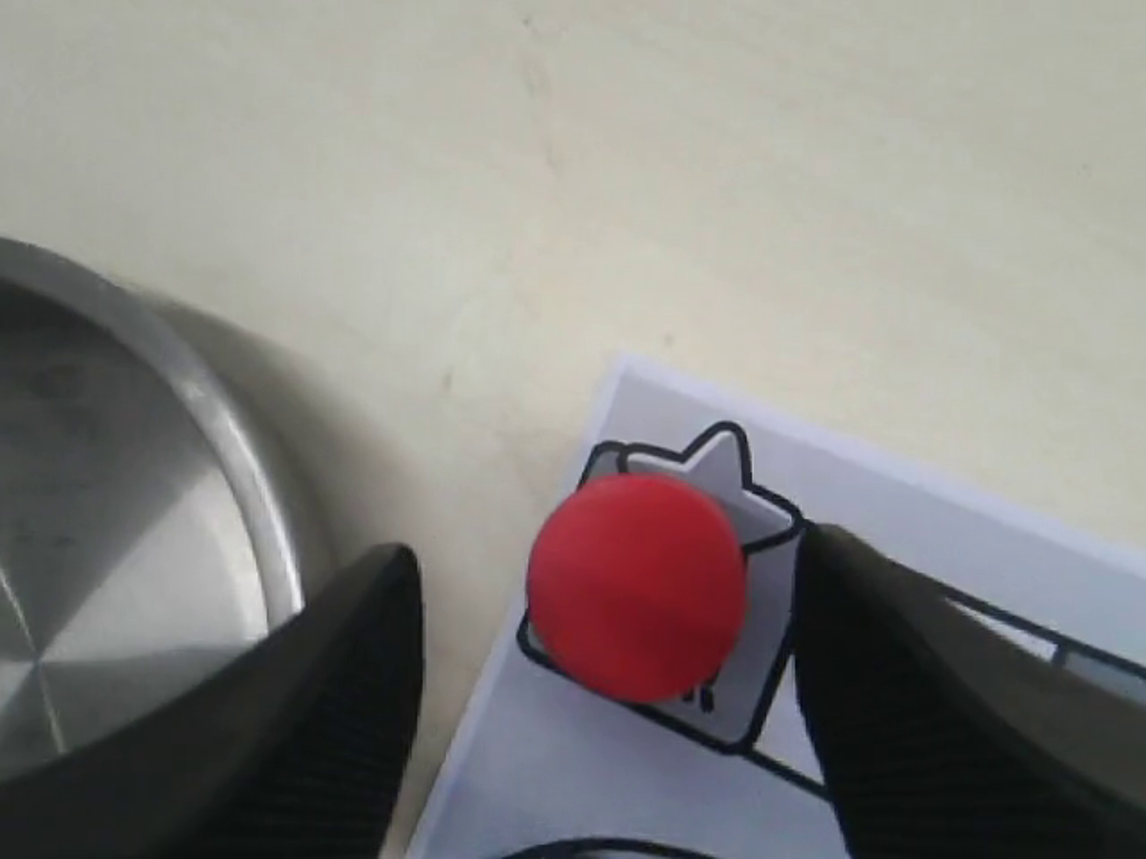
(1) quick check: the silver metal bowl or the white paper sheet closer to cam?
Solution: the white paper sheet
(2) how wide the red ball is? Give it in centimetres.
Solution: 3.3 centimeters
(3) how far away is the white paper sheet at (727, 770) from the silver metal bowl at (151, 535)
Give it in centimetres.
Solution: 14.1 centimeters
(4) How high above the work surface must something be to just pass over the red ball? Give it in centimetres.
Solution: 5.8 centimeters
